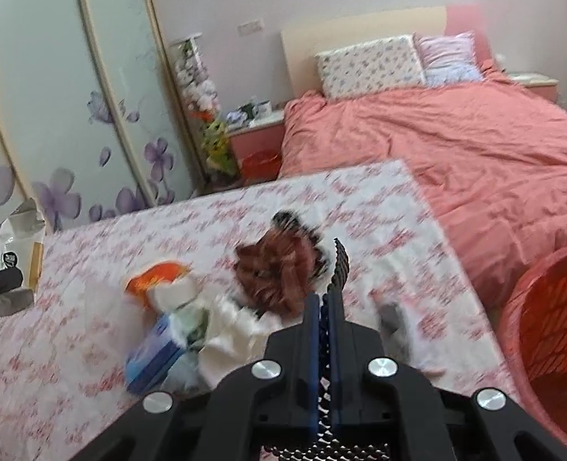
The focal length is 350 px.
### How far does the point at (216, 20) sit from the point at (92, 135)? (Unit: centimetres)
Roughly 131 centimetres.

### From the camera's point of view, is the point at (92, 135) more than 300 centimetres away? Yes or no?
No.

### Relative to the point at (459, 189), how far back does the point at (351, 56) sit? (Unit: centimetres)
Roughly 113 centimetres.

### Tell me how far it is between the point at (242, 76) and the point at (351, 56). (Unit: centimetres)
Roughly 82 centimetres.

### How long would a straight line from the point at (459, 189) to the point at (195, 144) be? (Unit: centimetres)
Roughly 220 centimetres.

